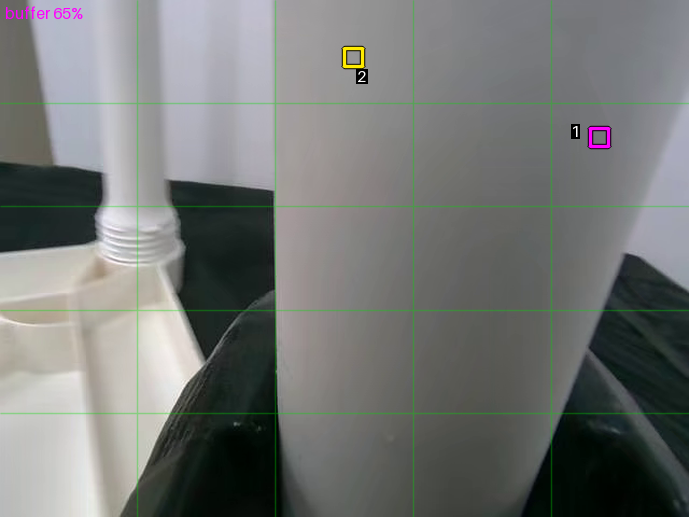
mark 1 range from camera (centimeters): 4.6
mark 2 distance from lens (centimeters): 4.6
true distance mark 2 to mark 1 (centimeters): 2.7
